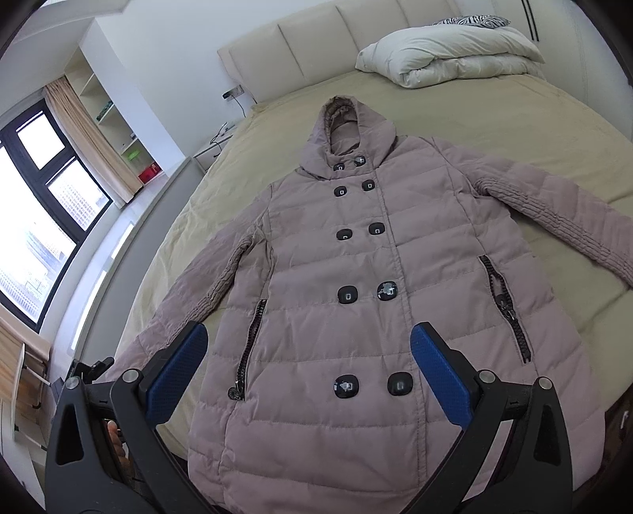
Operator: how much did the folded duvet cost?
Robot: i can't tell the price of the duvet from a photo.
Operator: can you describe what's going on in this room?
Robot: a pinkish-grey quilted coat is spread out on a bed with a pale yellow cover, and a folded white duvet sits up near the headboard. there's a bright window with curtains and some shelves off to the left. a dark gripper with blue pads reaches in from the bottom.
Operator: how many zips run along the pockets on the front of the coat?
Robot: two zips
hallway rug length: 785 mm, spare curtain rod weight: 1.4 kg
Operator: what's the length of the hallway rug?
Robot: the hallway rug is 785 mm long.
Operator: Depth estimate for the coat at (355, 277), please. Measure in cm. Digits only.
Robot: 24.8
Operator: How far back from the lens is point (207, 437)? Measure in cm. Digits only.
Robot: 18.7
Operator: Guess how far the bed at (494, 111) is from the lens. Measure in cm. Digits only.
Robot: 35.2
